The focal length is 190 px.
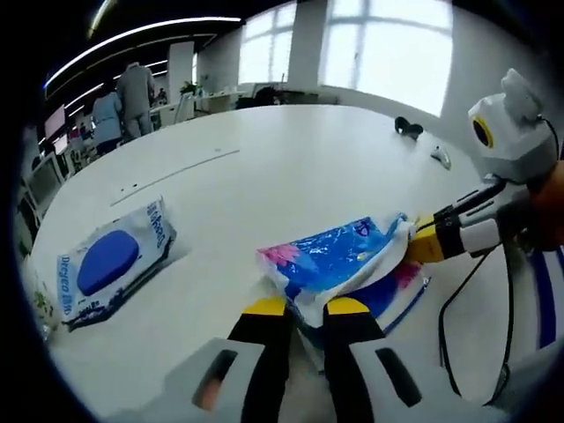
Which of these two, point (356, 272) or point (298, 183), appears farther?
point (298, 183)

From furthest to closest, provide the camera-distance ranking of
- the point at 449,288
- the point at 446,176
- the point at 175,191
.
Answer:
the point at 446,176 → the point at 175,191 → the point at 449,288

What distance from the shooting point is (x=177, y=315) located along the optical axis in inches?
4.53

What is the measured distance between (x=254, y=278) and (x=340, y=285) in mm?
82

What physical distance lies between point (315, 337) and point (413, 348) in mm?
95

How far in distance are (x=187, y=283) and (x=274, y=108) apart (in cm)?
95.5

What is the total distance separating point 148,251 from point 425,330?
27.9cm

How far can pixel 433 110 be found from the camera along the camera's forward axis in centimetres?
139.4

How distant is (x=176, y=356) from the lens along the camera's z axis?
88 mm

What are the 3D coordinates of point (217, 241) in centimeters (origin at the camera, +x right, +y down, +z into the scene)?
(-8.6, 2.4, 18.1)

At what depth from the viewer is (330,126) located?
606 mm

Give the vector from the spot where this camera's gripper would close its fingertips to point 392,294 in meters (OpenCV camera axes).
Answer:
(0.083, 0.016, 0.014)

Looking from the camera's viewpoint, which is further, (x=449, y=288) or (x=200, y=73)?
(x=200, y=73)

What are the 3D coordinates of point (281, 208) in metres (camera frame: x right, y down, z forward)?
(-0.022, -0.012, 0.230)

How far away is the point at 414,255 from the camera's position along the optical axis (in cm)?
14.3

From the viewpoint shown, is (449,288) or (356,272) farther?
(449,288)

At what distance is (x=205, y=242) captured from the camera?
0.583ft

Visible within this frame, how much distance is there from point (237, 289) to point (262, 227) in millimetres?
77

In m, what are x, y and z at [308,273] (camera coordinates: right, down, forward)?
(0.006, 0.039, 0.129)

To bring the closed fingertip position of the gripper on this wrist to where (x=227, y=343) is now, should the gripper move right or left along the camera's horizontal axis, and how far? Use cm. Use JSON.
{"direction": "left", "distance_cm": 2.7}

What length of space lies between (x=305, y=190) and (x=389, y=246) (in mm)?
161

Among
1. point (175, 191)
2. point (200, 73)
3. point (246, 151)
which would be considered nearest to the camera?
point (175, 191)

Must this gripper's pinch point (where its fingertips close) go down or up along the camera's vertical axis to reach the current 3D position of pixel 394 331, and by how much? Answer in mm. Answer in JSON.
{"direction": "down", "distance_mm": 44}

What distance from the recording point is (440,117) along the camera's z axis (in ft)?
4.468

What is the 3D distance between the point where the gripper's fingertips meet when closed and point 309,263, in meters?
0.024

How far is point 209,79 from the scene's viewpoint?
3928 millimetres

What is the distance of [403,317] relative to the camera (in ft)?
0.424
